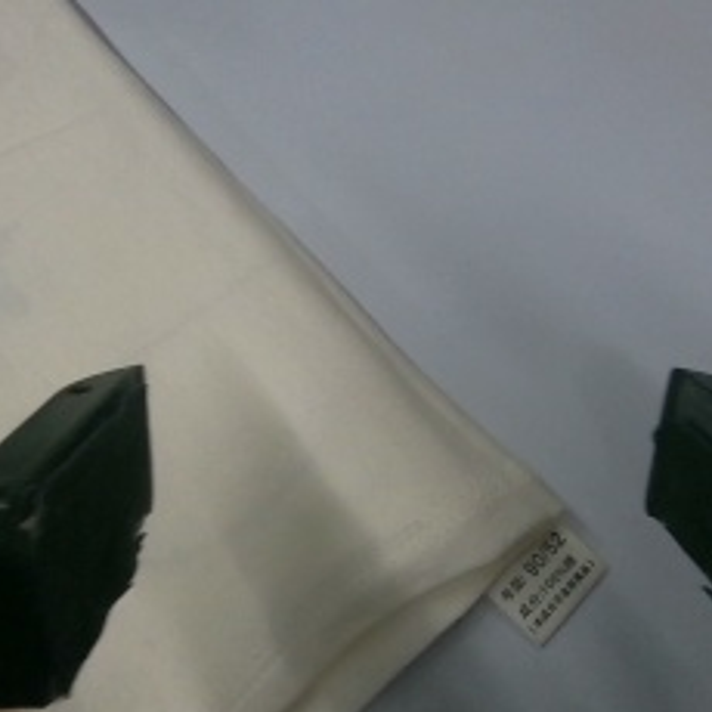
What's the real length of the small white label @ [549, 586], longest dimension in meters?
0.019 meters
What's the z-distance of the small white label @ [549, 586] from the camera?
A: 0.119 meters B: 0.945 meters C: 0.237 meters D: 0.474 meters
A: 0.119 meters
